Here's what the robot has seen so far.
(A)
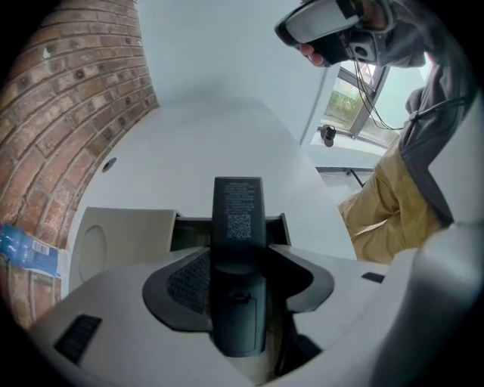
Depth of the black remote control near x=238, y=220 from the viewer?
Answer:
Roughly 100mm.
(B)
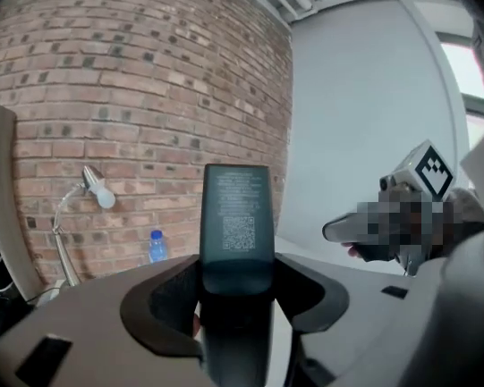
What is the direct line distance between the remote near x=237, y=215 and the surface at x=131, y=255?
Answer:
Roughly 565mm.
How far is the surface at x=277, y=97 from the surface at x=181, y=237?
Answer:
Roughly 998mm.
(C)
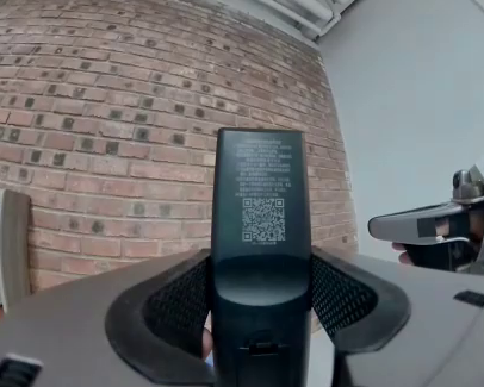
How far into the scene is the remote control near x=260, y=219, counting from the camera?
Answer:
Roughly 100mm.
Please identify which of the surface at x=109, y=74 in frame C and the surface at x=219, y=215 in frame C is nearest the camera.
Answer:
The surface at x=219, y=215 in frame C.
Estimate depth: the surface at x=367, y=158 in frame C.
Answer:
Roughly 868mm.
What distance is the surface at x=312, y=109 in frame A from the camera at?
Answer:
Roughly 691mm.
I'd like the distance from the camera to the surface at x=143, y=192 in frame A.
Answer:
Roughly 175mm.
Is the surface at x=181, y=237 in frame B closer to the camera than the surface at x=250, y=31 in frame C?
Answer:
Yes.
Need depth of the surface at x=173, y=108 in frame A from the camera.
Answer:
Roughly 441mm.
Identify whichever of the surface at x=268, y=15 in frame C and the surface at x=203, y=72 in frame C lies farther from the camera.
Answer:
The surface at x=268, y=15 in frame C.
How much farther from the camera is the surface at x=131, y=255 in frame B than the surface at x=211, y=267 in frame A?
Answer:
308mm.
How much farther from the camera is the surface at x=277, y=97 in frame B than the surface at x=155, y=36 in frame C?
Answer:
200mm.
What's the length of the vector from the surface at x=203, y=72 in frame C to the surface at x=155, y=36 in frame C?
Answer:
Roughly 289mm.
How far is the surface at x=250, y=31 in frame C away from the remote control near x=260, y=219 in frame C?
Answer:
Roughly 1212mm.
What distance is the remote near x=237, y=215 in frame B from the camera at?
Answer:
Roughly 100mm.
